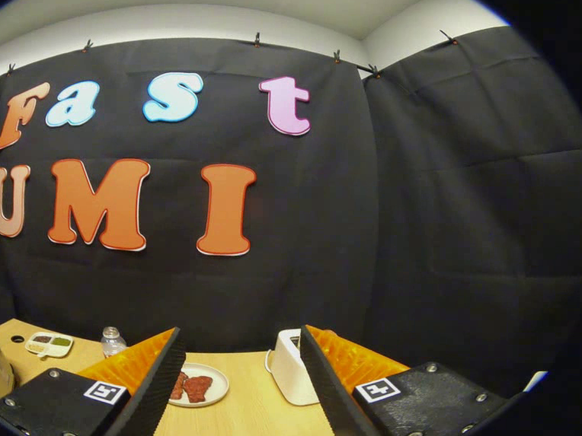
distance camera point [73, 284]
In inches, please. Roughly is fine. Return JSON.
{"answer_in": 21}
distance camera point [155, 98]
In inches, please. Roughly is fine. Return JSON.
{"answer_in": 25}
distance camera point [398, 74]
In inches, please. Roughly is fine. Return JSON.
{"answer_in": 29}
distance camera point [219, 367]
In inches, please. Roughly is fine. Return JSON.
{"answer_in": 22}
